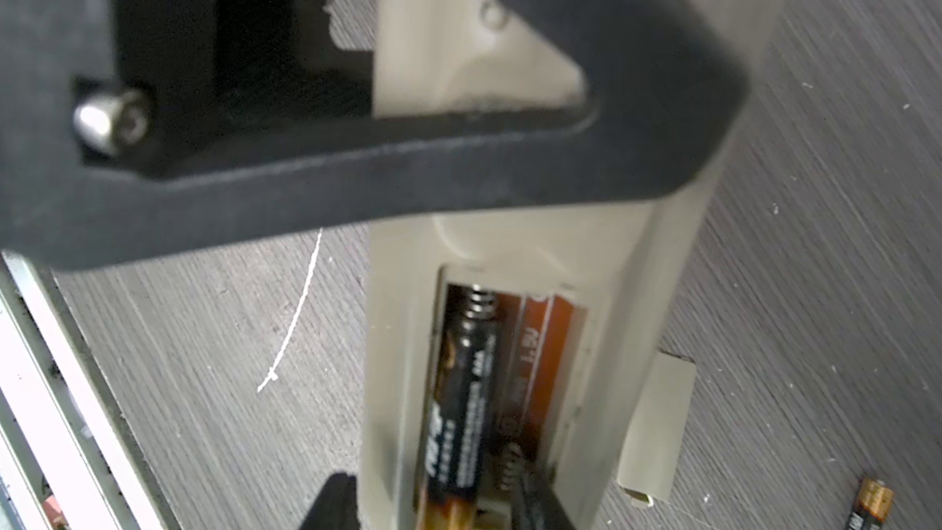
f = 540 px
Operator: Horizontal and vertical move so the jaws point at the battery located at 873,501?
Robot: Aiming the tool tip at the battery located at 873,501 without moving forward requires 0.18 meters to the right and 0.12 meters down.
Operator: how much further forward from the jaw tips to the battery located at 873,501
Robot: Along where the gripper points, the separation between its tips and the battery located at 873,501 is 0.08 meters.
